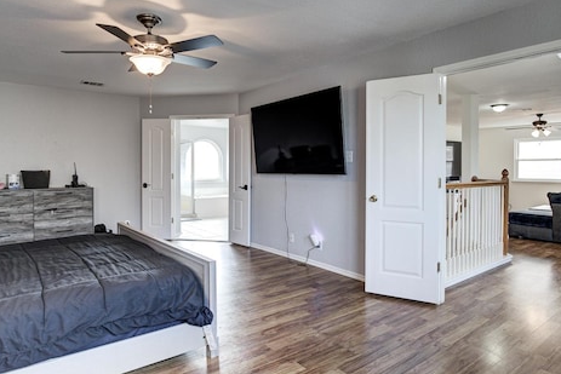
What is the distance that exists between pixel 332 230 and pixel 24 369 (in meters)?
3.19

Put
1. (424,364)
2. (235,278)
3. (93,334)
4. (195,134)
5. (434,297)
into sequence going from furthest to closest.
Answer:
(195,134)
(235,278)
(434,297)
(424,364)
(93,334)

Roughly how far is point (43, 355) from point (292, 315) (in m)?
1.82

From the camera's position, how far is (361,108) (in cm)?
392

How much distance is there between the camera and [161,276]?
2.24 meters

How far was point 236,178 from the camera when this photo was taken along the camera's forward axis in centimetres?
575

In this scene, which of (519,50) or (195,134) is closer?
(519,50)

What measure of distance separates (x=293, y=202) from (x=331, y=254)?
34.3 inches

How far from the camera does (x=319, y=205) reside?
176 inches

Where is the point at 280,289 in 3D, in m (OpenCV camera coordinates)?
(-0.01, 1.02, 3.68)

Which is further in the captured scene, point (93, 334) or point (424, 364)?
point (424, 364)

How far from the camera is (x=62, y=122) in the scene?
519 centimetres

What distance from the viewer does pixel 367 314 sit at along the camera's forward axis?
10.3ft

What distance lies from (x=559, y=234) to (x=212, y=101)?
5.96 metres

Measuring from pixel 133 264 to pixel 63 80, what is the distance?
352 centimetres

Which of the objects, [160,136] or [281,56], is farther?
[160,136]

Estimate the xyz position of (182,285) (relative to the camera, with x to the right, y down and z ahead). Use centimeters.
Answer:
(-62, 61, 227)

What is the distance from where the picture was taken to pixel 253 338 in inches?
105

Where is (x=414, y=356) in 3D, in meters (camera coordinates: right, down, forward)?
(0.87, 1.10, 2.47)

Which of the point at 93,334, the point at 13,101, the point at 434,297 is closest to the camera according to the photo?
the point at 93,334

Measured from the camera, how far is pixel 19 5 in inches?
95.8

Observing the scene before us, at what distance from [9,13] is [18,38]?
1.91ft

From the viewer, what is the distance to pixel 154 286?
2.16 metres
